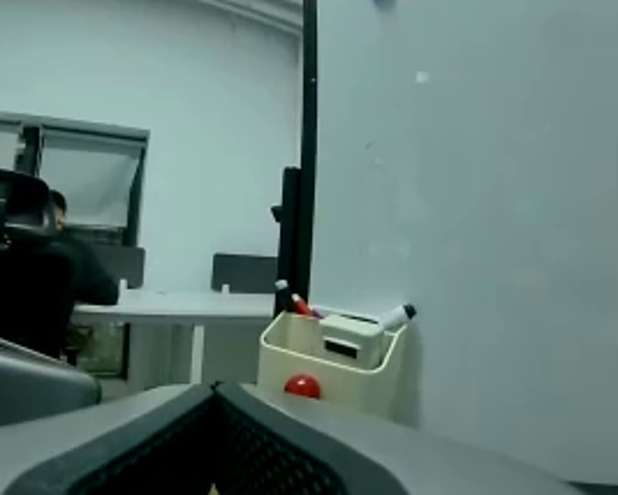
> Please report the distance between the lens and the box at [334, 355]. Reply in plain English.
Relative to the camera, the box at [334, 355] sits at a depth of 29.6 centimetres.
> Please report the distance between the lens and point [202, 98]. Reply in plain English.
Relative to the camera, point [202, 98] sits at a depth of 218.2 centimetres.
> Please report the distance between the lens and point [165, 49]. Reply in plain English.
Relative to the camera, point [165, 49] sits at a depth of 200.3 centimetres.
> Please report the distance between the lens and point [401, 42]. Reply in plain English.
Relative to the camera, point [401, 42] sits at a depth of 37.3 centimetres.
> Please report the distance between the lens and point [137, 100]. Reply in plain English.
Relative to the camera, point [137, 100] sits at a depth of 195.7 centimetres.
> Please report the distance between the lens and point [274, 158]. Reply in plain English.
Relative to the camera, point [274, 158] sits at a depth of 250.3 centimetres.
